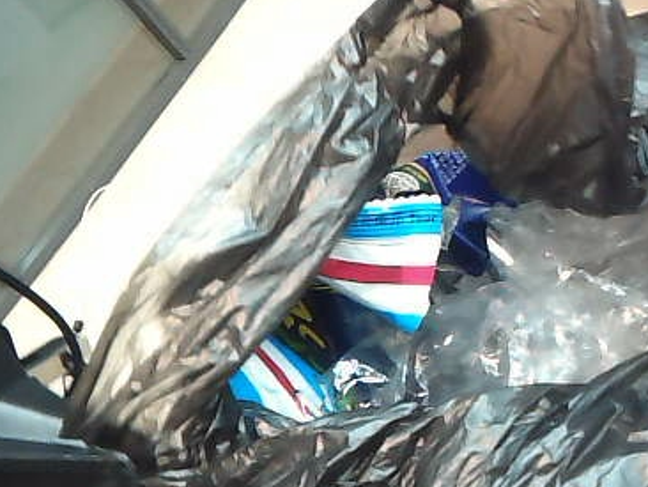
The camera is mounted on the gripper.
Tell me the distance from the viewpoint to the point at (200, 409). 213 millimeters
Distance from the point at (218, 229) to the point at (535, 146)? 88 millimeters
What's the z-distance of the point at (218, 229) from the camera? 216 millimeters
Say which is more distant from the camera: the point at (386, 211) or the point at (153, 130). the point at (153, 130)
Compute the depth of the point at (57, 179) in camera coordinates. 2987 millimeters
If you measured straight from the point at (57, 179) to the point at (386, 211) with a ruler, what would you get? 2939 millimeters
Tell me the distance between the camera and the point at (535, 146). 221 millimeters
